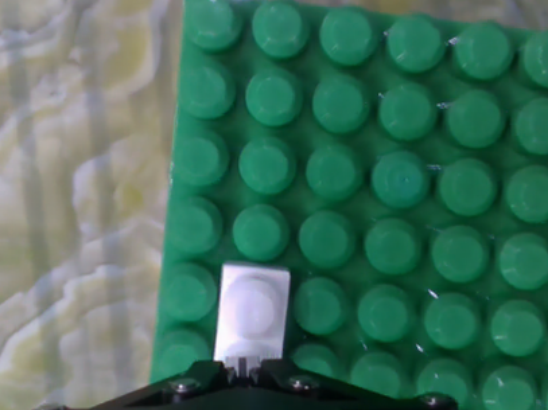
Seen from the camera, the spot at (x=170, y=373) lies at a depth of 281 mm.
In camera coordinates, the spot at (x=504, y=402) has a depth of 297 mm.
Measured from the camera, the spot at (x=399, y=98) is 281 mm away.
